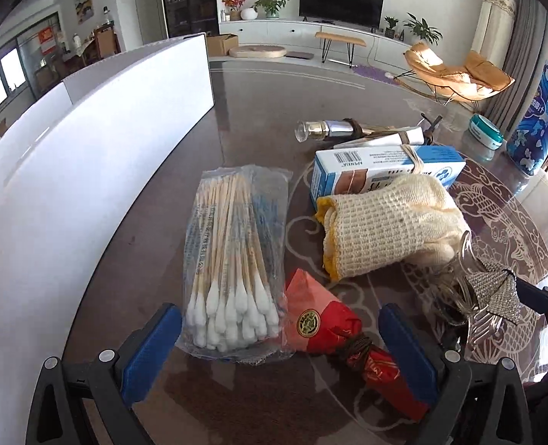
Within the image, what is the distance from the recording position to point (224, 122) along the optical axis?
0.813 feet

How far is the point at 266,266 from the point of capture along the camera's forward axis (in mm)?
128

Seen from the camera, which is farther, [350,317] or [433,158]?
[433,158]

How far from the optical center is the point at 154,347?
0.253 feet

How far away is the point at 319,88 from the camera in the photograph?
1.023 feet

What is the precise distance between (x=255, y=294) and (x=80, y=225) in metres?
0.13

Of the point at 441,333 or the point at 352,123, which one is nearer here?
the point at 441,333

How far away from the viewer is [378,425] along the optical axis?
0.09 metres

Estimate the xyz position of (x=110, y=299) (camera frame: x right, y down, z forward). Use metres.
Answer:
(-0.116, 0.052, 0.130)

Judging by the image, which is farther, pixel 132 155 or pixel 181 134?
pixel 181 134

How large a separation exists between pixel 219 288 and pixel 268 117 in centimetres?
20.9

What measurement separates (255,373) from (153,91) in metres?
0.21

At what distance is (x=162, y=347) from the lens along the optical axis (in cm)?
8.4

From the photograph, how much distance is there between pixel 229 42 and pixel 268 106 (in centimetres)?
260.3

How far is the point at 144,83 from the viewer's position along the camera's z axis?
0.14 m

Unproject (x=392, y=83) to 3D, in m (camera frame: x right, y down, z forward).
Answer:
(0.990, -1.209, 1.563)

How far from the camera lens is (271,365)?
11.1cm

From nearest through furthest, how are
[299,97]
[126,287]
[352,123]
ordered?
[126,287]
[352,123]
[299,97]

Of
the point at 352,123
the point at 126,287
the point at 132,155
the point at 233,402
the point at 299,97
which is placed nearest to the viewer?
the point at 233,402

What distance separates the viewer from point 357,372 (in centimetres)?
10.7

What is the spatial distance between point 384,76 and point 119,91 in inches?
88.45

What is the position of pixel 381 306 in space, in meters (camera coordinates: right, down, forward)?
(0.068, 0.052, 0.129)

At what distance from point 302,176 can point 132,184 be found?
14.3cm
